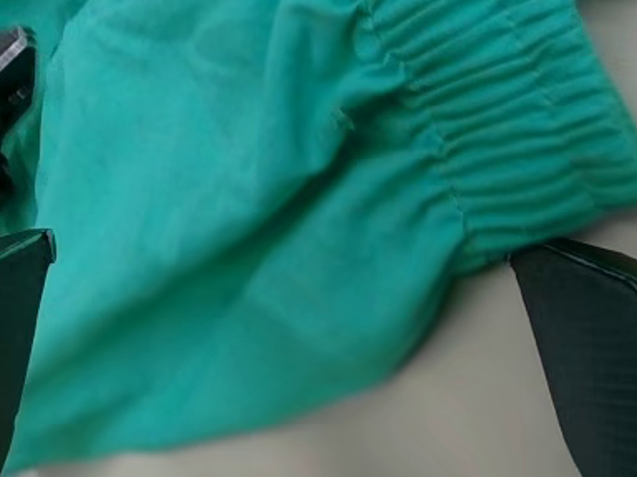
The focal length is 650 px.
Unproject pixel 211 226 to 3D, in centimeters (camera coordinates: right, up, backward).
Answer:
(-2.0, 0.2, -12.1)

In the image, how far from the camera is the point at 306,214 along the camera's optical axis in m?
0.112

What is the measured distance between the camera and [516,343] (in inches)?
4.06

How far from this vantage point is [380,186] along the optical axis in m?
0.102

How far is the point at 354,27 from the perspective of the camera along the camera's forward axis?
96 millimetres

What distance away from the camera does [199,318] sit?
0.143 m

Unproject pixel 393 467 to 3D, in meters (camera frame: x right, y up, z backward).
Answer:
(0.013, -0.041, -0.123)

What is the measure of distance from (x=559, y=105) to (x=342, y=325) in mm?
50

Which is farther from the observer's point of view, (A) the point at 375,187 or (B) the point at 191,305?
(B) the point at 191,305

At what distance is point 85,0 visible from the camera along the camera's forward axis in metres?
0.198

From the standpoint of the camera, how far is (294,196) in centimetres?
11.2

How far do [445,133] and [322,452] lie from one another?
7.2cm

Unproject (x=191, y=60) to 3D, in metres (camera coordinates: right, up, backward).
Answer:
(-0.026, 0.037, -0.130)

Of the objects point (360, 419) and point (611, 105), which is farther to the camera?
point (360, 419)

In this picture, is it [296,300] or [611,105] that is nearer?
[611,105]

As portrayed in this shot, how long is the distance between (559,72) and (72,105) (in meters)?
0.137

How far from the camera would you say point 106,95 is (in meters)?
0.163

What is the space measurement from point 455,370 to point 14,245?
71 mm

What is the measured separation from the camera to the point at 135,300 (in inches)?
5.73

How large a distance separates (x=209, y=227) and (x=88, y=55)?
0.080 meters
